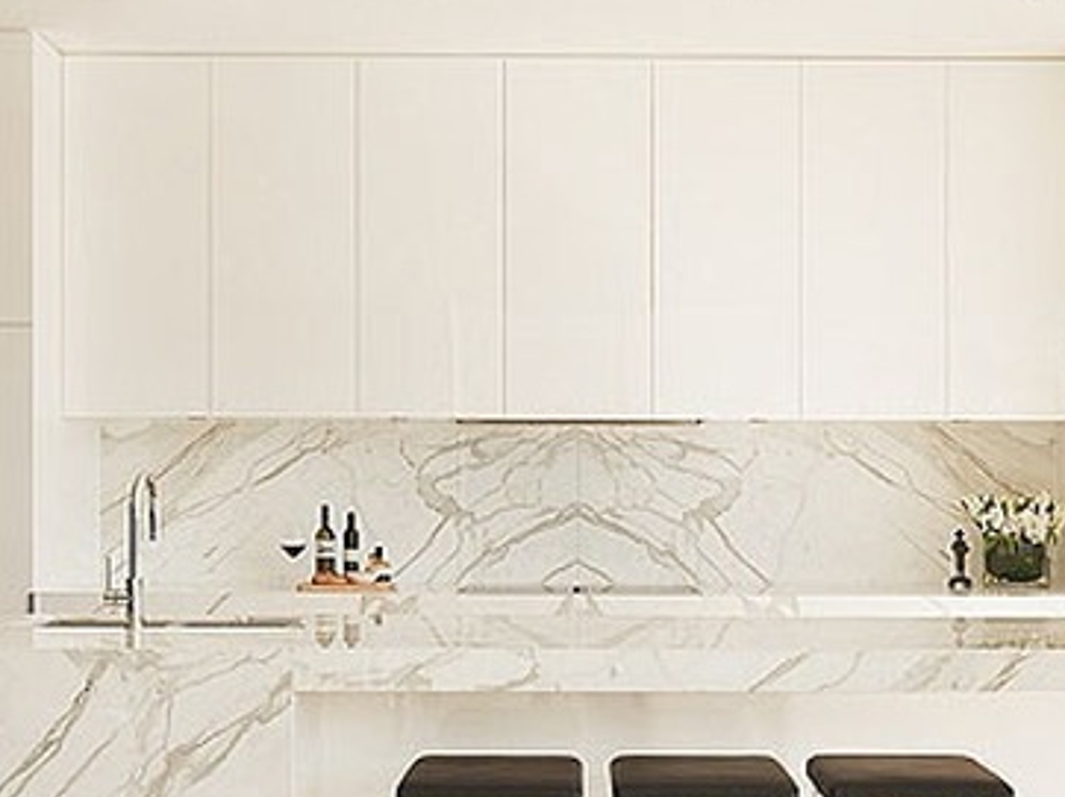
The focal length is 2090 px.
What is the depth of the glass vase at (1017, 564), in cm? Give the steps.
Edges: (982, 561), (1051, 562)
Real span: about 22.2 cm
Apparent span = sqrt((1051 - 982)^2 + (562 - 561)^2) = 69 px
Distance from the camera = focal length * real span / apparent span = 2090 * 22.2 / 69 = 672.4 cm
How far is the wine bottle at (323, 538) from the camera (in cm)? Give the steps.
Edges: (325, 503), (324, 583)
Real span: about 25.6 cm
Apparent span = sqrt((325 - 324)^2 + (583 - 503)^2) = 80 px
Distance from the camera = focal length * real span / apparent span = 2090 * 25.6 / 80 = 668.8 cm
